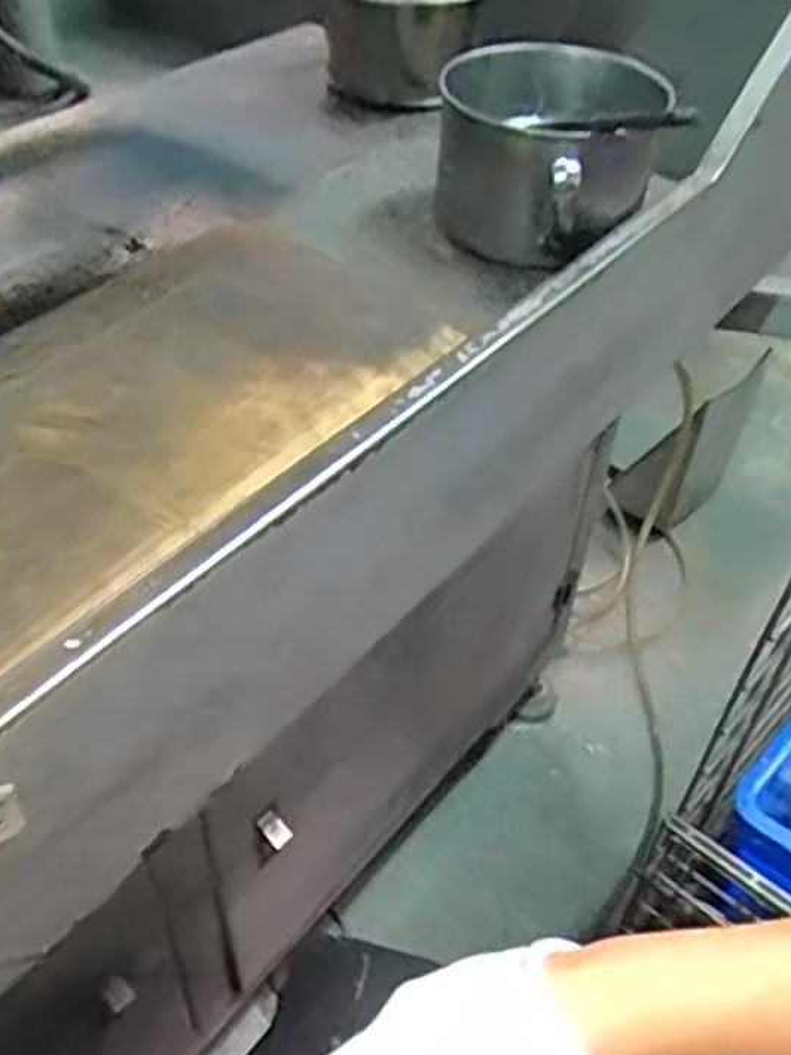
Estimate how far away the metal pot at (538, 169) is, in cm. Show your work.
Edge pixels: (439, 139), (671, 139)
Physical size: about 13.5 cm
Size in pixels = 671 - 439 = 232 px
Focal length: about 960 px
Depth = focal length * physical size / size in pixels = 960 * 13.5 / 232 = 55.9 cm
